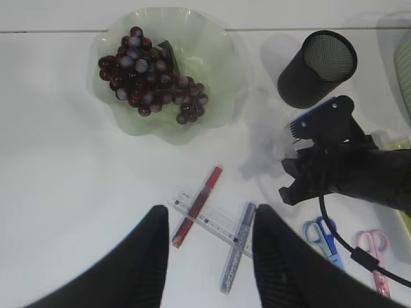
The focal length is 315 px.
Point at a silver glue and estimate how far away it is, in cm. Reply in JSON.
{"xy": [235, 253], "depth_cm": 45.7}
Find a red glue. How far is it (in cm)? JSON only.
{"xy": [198, 204], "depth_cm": 46.6}
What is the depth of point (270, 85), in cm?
54.0
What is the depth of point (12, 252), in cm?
42.3
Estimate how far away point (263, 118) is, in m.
0.522
